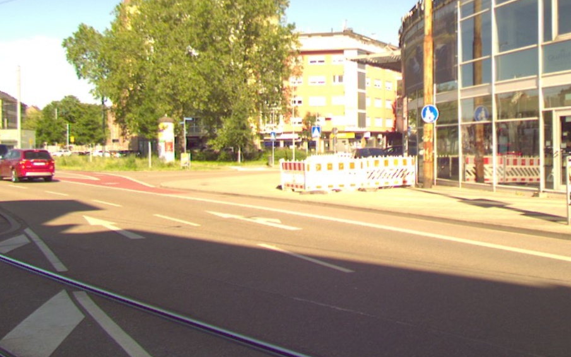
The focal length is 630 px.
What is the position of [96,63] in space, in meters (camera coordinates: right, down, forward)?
(-22.05, -13.24, 75.50)

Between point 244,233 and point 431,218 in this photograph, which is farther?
point 431,218

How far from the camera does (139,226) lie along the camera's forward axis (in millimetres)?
13221

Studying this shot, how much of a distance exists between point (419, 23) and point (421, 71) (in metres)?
1.94

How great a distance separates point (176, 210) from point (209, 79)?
45.0 meters

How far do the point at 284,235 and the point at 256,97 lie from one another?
5154 cm

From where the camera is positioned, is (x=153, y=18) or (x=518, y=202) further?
(x=153, y=18)

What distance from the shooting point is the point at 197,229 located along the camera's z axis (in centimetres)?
1239

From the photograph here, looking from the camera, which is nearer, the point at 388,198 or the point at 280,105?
the point at 388,198

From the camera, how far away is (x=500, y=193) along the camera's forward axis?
18.3 m

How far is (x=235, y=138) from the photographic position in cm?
5868

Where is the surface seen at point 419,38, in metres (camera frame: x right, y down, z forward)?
(5.38, -5.44, 24.63)

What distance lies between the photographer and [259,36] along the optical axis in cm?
6337

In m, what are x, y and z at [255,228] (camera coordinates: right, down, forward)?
(-0.56, 0.93, 12.25)

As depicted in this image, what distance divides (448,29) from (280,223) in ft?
37.4

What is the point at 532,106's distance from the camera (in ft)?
62.3

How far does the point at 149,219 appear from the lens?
14788mm

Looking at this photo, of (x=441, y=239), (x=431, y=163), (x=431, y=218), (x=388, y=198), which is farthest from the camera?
(x=431, y=163)

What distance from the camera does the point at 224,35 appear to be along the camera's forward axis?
6110cm

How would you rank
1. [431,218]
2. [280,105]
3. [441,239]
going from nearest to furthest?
[441,239] < [431,218] < [280,105]

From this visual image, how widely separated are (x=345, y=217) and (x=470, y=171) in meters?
9.58

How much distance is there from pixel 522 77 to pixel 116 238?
12.1m

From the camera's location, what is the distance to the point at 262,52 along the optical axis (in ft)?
203
